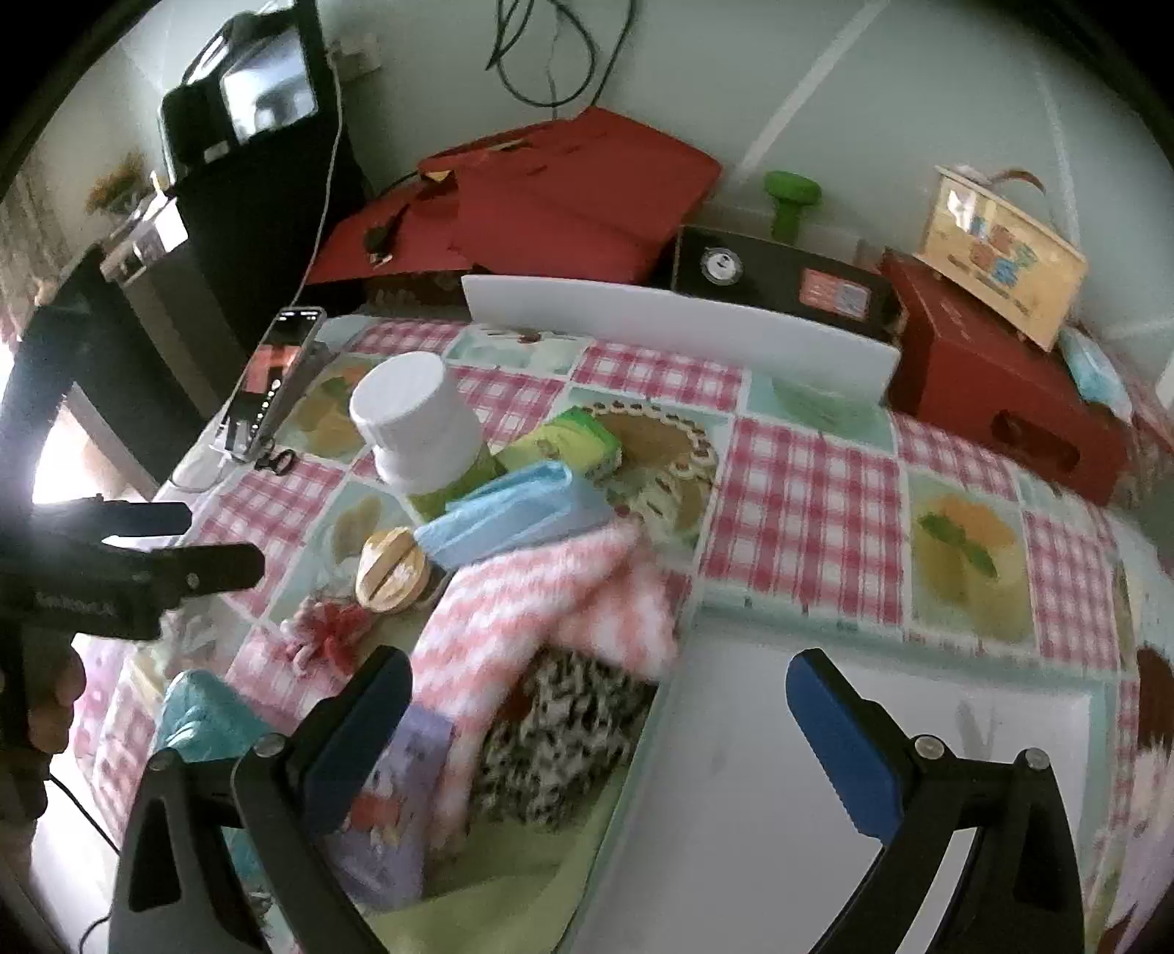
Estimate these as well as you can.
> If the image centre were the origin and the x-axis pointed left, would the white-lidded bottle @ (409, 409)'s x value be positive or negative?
Positive
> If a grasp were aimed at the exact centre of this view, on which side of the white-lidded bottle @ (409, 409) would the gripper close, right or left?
Right
